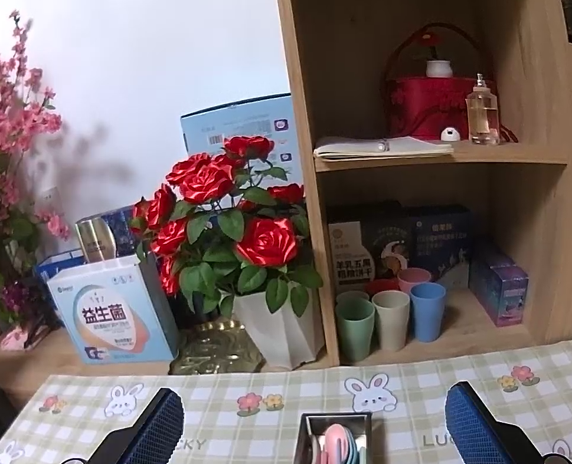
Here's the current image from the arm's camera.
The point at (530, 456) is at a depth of 2.4 inches.
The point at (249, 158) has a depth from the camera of 22.2 inches.
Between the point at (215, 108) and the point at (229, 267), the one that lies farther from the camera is the point at (215, 108).
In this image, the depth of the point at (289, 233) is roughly 19.5 inches.
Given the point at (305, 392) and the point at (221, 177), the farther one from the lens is the point at (305, 392).
